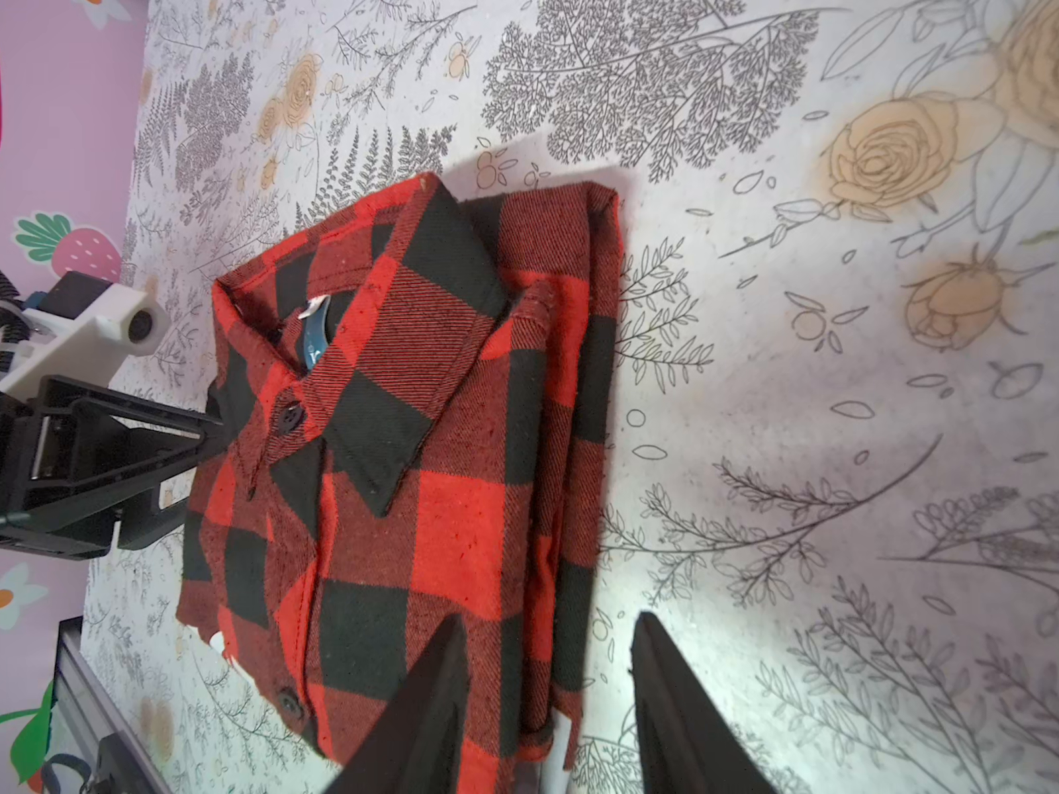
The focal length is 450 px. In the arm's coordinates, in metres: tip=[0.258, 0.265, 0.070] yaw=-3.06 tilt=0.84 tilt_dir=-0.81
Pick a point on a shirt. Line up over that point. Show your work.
Shirt: pixel (395, 500)
Spot straight below the gripper: (649, 580)
Gap right in the picture ≈ -0.080 m
Gap up in the picture ≈ 0.023 m
Picture right, in the arm's axes = (cos(yaw), sin(yaw)) = (cos(-3.06), sin(-3.06)) = (-0.997, -0.082)
Picture up, in the arm's axes = (-sin(yaw), cos(yaw)) = (0.082, -0.997)
Move = gap right × picture right + gap up × picture up = -0.080 × (-0.997, -0.082) + 0.023 × (0.082, -0.997) = (0.082, -0.016) m
Goal = tip + move = (0.258, 0.265) + (0.082, -0.016) = (0.340, 0.249) m
Distance to move = √(0.082² + (-0.016)²) = 0.084 m
Lined up to begin with (within 0.02 m)? 0.084 ≥ 0.02, so no
